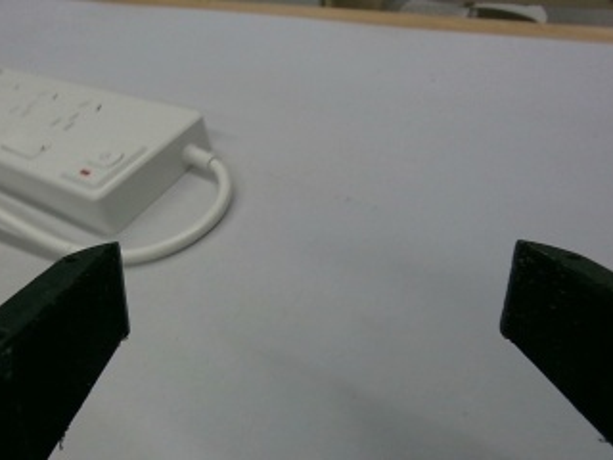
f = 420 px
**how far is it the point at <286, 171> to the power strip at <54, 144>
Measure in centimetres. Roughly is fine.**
13 cm

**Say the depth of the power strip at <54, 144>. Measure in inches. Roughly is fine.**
9 in

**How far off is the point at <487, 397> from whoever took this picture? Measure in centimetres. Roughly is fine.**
14 cm

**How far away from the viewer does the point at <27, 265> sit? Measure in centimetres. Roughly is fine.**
19 cm

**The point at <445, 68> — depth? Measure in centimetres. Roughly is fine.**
32 cm

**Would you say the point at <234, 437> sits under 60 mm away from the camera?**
no

